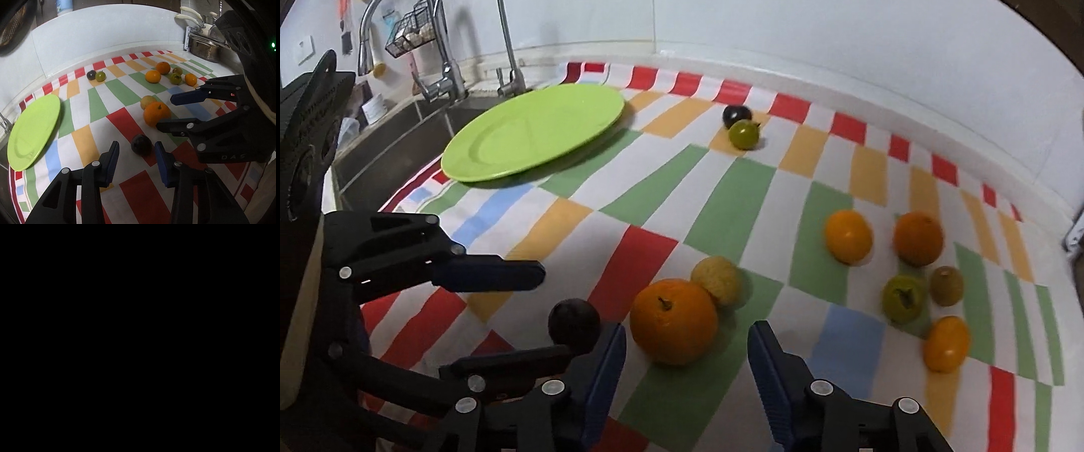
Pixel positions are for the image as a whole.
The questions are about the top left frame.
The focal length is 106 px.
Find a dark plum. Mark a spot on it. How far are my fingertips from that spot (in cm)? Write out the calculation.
Where the fingertips would meet: pixel (136, 144), depth ≈ 13.1 cm
Dark plum: pixel (141, 144), depth ≈ 12.2 cm
Forward = object depth − fingertip depth = 12.2 − 13.1 = -0.9 cm
Right of the fingertips ≈ 0.5 cm
Down from the fingertips ≈ -0.2 cm
Straight-line distance = √(forward² + right² + down²) = √((-0.9)² + 0.5² + (-0.2)²) = 1.0 cm
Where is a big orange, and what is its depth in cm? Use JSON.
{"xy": [156, 113], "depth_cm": 13.8}
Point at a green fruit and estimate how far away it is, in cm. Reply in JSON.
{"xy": [97, 75], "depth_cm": 25.0}
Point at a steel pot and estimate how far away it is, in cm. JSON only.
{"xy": [204, 49], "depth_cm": 38.4}
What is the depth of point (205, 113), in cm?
17.5
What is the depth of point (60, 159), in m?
0.125
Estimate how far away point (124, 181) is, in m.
0.110
